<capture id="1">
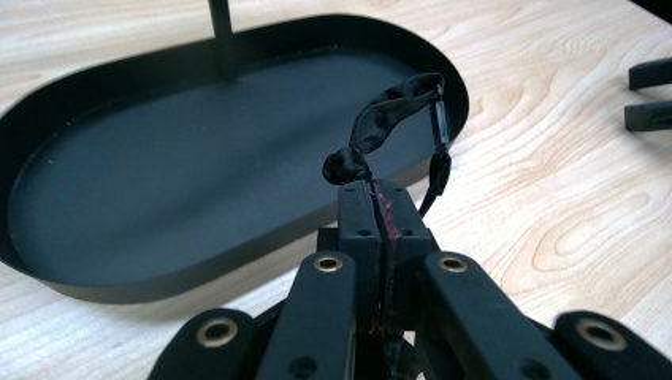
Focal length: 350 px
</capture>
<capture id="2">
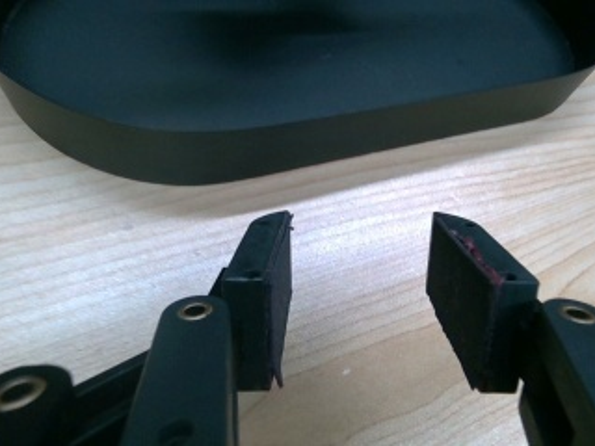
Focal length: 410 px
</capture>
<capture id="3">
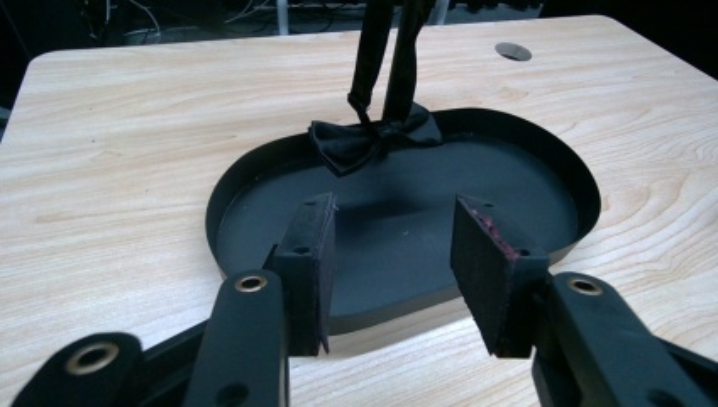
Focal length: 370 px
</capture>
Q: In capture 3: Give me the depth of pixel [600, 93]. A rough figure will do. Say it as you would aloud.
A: Forty-four centimetres
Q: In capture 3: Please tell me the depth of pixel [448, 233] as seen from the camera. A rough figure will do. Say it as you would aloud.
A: Twenty-eight centimetres
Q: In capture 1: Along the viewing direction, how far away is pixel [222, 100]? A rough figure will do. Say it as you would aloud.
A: Twenty-five centimetres
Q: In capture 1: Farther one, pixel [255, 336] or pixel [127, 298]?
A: Pixel [127, 298]
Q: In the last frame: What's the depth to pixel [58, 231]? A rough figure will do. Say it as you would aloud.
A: Twenty-five centimetres
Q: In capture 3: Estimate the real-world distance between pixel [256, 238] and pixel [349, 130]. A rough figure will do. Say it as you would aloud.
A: Ten centimetres
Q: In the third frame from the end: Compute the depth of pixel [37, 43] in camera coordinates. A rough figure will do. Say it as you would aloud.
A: Twenty-six centimetres
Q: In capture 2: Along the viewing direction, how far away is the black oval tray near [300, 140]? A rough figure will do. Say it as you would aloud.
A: Fourteen centimetres
